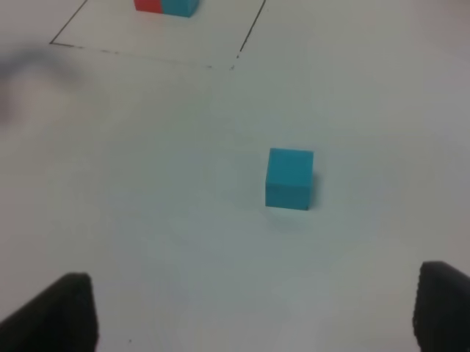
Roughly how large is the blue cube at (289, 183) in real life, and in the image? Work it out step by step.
Real span ≈ 5.4 cm
Edges: (287, 207), (292, 150)
Apparent span = √((292 - 287)² + (207 - 150)²) = 57 px
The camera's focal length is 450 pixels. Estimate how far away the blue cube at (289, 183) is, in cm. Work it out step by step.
Depth = focal length × real span / apparent span = 450 × 5.4 / 57 = 42.6 cm
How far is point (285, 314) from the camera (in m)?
0.356
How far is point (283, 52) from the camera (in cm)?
57.1
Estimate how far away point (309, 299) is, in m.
0.363
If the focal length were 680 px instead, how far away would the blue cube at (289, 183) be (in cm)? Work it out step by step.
Depth = focal length × real span / apparent span = 680 × 5.4 / 57 = 64.4 cm
